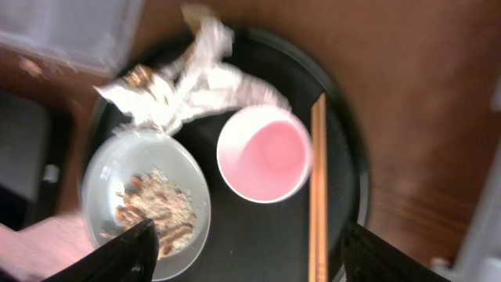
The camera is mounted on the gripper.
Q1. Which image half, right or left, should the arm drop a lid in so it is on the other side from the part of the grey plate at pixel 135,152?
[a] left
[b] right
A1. [b]

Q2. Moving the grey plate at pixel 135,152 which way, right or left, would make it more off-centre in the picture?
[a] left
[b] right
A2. [a]

